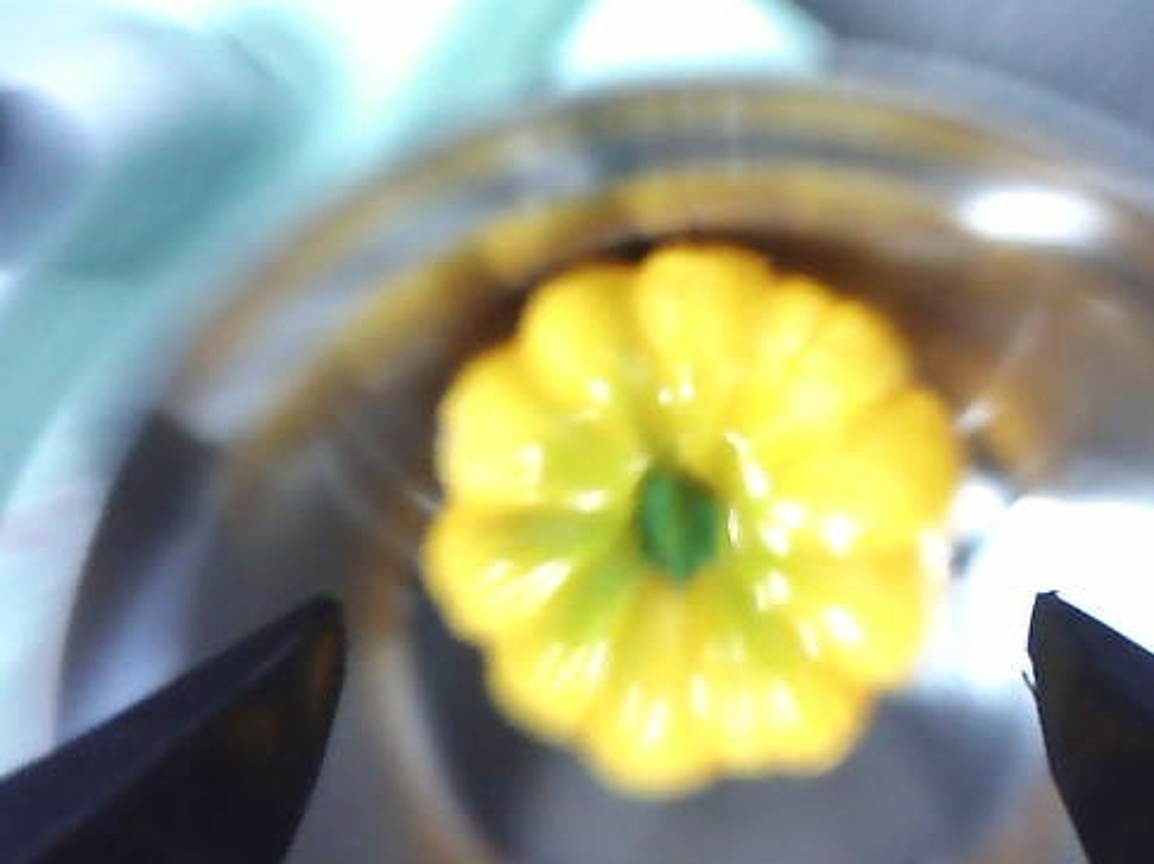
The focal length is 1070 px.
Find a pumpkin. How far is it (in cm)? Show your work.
Location: (688, 505)
Opposite edges: (442, 491), (948, 551)
Apparent size = sqrt((948 - 442)**2 + (551 - 491)**2) = 510 px
Physical size ~ 7.0 cm
Depth = focal length * physical size / apparent size = 1070 * 7.0 / 510 = 14.7 cm
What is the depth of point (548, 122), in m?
0.125
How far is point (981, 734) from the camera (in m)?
0.218
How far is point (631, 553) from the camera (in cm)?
14.2
